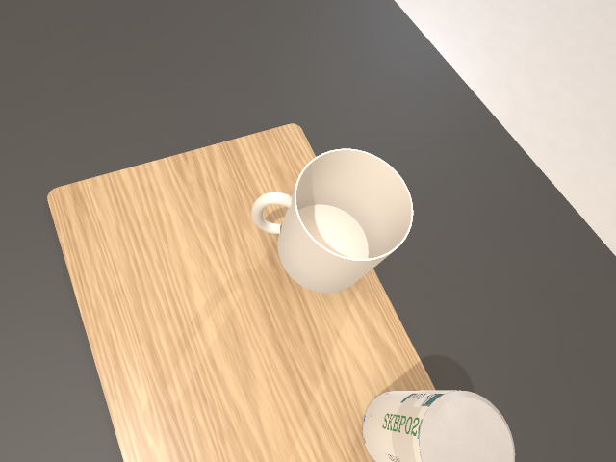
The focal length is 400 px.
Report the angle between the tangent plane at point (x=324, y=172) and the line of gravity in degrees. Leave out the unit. 0
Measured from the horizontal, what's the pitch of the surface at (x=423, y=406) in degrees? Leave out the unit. 90
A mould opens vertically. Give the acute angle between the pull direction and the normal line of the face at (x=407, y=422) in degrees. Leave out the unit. 90
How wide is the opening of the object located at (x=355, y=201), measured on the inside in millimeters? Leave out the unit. 95
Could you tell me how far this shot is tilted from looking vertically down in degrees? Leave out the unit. 24
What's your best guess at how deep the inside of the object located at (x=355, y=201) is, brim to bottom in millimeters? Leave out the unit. 106
